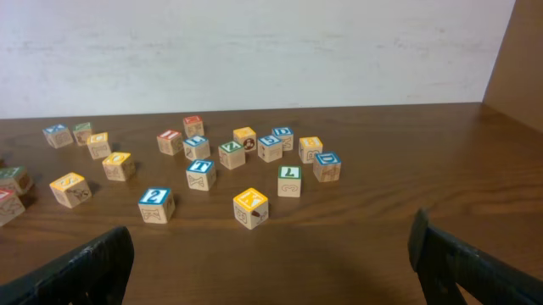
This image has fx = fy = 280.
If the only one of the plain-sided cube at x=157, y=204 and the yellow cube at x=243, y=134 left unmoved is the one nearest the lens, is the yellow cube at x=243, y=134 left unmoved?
no

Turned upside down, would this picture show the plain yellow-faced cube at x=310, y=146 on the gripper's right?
no

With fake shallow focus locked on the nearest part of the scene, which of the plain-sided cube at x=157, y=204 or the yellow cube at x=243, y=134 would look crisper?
the plain-sided cube

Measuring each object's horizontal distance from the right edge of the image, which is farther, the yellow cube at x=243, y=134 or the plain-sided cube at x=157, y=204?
the plain-sided cube

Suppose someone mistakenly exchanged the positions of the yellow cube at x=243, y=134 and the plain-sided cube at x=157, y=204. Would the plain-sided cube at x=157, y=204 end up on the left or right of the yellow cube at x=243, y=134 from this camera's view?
right

